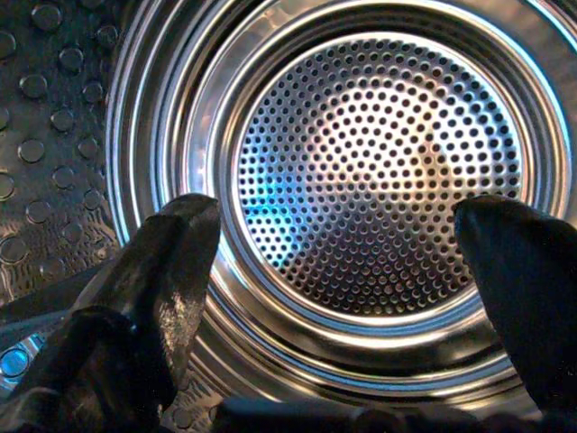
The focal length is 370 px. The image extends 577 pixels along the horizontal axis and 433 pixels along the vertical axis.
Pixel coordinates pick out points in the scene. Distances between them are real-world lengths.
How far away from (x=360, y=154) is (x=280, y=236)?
0.145 meters

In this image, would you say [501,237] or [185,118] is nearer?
[501,237]

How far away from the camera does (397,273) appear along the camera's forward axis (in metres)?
0.433

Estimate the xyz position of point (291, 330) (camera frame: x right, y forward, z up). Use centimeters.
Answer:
(0.3, 45.6, -14.8)

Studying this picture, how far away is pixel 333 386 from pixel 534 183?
0.306 m

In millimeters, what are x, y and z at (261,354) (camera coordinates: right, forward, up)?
(-32, 438, -170)

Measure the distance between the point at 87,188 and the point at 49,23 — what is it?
163mm

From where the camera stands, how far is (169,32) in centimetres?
37.7

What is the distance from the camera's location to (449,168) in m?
0.394

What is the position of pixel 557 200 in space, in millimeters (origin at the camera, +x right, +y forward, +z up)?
(260, 351, 11)

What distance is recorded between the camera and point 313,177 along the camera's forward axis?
0.448 m

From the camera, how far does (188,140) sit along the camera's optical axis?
447mm

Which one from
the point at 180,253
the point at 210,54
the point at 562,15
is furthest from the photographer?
the point at 210,54

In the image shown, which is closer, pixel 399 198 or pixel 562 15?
pixel 562 15

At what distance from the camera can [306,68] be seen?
1.407 feet

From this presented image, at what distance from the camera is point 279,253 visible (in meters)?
0.482

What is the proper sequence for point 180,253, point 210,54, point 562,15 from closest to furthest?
point 180,253, point 562,15, point 210,54

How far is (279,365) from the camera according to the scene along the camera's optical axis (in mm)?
433

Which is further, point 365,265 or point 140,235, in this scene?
point 365,265

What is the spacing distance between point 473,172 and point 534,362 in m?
0.353

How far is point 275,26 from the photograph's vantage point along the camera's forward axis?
0.397 metres

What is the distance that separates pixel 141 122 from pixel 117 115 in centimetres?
2.6

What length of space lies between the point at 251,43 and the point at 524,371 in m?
0.410
